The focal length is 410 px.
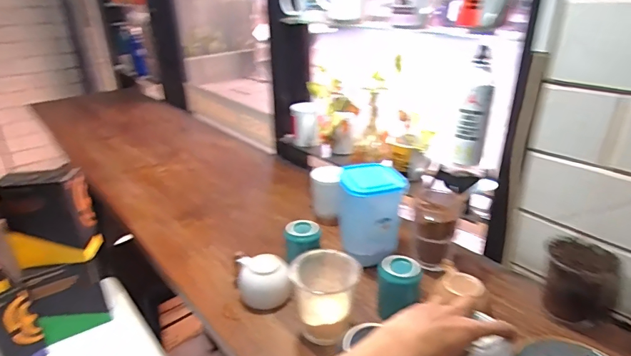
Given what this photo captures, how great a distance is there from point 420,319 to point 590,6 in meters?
0.434

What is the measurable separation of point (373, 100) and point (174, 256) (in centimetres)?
50.9

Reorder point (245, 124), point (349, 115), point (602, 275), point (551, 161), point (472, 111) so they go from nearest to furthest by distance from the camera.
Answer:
point (602, 275) → point (551, 161) → point (472, 111) → point (349, 115) → point (245, 124)

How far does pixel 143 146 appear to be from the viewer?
1.139 m

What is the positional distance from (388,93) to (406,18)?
0.148m

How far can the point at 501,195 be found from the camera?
0.674 metres

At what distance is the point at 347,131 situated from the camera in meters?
0.944

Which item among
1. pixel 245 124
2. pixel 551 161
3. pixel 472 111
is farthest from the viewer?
pixel 245 124

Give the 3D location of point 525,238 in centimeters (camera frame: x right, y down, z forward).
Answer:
(33.4, 9.6, 64.7)

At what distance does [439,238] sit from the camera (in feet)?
2.102

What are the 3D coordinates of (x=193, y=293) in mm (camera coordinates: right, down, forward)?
(-208, 196, 692)

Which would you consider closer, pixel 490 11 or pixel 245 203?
pixel 490 11

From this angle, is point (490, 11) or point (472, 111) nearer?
point (490, 11)

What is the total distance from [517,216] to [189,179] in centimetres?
73.0

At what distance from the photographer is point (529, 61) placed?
1.851 ft

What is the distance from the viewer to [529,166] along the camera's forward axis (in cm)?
60.9

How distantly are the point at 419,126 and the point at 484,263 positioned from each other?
292mm

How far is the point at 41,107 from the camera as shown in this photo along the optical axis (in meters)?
1.721

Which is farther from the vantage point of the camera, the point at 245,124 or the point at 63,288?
the point at 245,124

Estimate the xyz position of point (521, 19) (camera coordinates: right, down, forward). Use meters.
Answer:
(0.314, -0.241, 0.619)

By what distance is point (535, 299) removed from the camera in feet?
2.035

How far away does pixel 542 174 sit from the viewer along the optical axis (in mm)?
599

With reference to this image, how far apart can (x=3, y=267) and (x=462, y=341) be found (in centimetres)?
69.4
